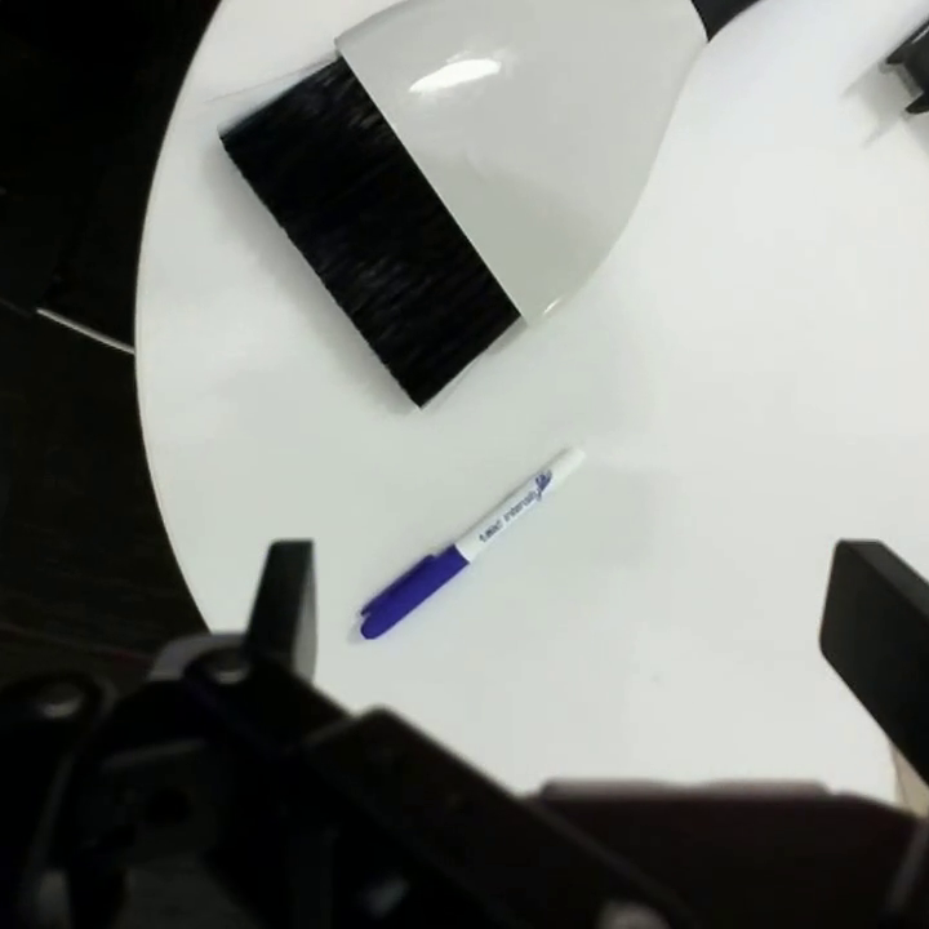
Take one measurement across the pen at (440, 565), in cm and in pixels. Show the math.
Physical span: about 13.5 cm
Endpoints: (360, 630), (582, 453)
Apparent span = sqrt((582 - 360)^2 + (630 - 453)^2) = 284 px
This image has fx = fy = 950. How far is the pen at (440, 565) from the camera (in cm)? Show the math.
Distance from the camera = focal length * physical span / apparent span = 950 * 13.5 / 284 = 45.2 cm
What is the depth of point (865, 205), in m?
0.430
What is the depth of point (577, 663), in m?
0.478
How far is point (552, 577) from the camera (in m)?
0.466
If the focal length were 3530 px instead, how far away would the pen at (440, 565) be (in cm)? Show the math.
Distance from the camera = focal length * physical span / apparent span = 3530 * 13.5 / 284 = 167.8 cm
